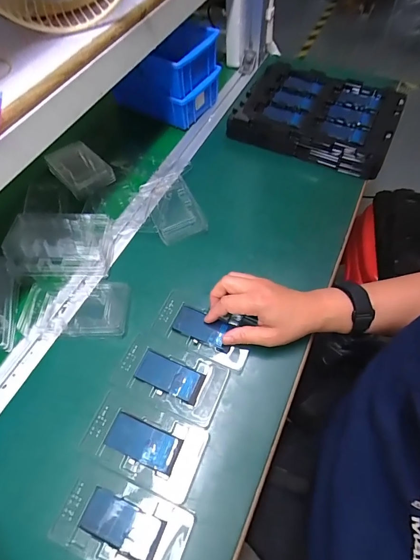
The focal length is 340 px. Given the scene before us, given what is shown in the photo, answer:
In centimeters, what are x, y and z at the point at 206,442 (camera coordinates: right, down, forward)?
(-0.3, 17.8, 36.6)

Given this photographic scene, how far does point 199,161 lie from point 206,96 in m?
0.180

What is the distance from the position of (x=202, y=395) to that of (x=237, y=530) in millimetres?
133

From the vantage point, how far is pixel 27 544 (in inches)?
12.49

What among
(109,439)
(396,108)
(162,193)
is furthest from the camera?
(396,108)

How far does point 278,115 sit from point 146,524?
0.634 metres

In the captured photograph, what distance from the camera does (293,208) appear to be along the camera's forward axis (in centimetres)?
56.9

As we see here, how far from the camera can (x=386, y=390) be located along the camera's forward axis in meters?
0.310

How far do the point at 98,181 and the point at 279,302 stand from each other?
0.355m

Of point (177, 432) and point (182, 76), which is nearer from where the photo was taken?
point (177, 432)

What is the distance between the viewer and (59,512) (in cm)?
32.9

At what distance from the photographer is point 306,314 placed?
390mm

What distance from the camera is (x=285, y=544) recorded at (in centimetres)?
43.8

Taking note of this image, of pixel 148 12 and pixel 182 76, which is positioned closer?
pixel 148 12

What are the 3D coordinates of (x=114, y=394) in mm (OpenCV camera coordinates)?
(-110, 132, 386)

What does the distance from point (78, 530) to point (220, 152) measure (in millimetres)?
584

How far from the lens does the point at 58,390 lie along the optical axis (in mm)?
389

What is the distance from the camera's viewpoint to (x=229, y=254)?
50.8 centimetres

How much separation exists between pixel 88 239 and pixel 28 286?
0.105m

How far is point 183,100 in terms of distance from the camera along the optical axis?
605mm

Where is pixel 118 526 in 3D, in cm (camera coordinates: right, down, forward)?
(-8.9, 24.0, 32.6)

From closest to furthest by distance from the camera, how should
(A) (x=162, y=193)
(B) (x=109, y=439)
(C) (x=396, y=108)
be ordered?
1. (B) (x=109, y=439)
2. (A) (x=162, y=193)
3. (C) (x=396, y=108)

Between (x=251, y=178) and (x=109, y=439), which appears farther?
(x=251, y=178)
